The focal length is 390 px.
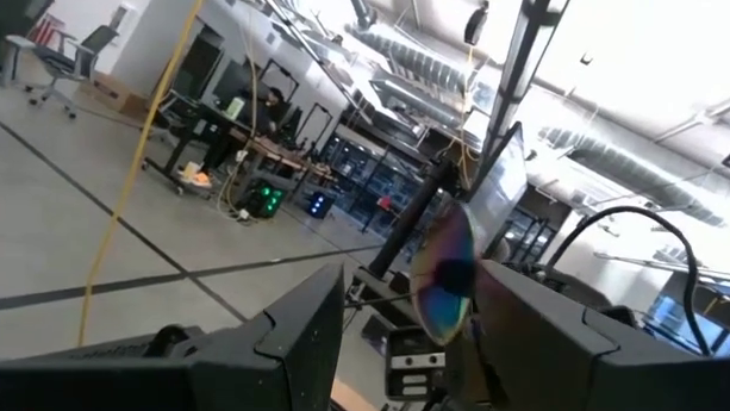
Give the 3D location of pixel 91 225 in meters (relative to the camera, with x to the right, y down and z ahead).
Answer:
(-1.824, 0.135, 2.578)

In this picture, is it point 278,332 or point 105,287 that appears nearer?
point 278,332

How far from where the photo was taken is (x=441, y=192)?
3.898ft

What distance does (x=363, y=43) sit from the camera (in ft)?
14.590

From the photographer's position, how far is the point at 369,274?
109.1 cm

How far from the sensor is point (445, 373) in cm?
28.0

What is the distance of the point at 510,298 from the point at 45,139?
4.448 meters

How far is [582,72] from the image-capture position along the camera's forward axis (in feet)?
11.316

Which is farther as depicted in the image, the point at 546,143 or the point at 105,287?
the point at 546,143

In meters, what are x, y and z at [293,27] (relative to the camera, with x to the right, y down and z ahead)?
(-0.978, -2.436, 5.298)

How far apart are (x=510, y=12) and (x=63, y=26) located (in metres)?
4.937

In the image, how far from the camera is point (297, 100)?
5.430 metres

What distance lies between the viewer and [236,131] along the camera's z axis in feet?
15.273

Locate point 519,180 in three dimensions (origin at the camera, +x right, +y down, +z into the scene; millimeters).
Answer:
(519, -84, 1282)

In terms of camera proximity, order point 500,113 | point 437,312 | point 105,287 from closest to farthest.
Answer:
1. point 437,312
2. point 105,287
3. point 500,113

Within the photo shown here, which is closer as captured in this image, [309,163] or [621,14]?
[621,14]

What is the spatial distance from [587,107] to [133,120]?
5753 millimetres

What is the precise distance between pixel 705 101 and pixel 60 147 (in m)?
5.473

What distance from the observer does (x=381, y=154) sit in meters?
5.496

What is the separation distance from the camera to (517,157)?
1050mm

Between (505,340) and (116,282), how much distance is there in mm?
2592

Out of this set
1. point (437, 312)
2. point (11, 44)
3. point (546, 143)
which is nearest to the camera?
point (437, 312)

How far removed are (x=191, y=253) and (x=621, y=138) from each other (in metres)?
4.104
